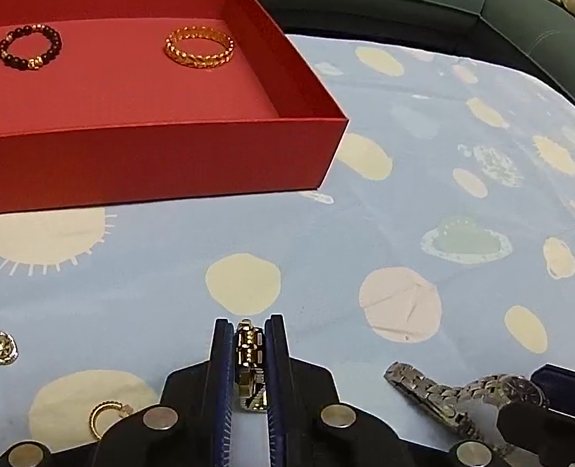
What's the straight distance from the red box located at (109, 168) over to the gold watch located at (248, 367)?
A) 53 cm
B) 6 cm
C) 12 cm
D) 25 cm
C

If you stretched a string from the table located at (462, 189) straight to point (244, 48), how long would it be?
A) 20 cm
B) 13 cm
A

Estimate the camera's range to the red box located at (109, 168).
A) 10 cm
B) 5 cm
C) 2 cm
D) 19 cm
D

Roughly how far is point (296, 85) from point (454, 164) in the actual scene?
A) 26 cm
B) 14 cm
B

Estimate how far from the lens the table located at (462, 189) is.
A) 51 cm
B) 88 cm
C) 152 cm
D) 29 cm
D

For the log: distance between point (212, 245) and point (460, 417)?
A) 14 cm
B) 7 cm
A

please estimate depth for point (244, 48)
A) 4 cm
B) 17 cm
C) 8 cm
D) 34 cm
D

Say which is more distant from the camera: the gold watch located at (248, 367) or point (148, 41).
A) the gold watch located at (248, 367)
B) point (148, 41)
B

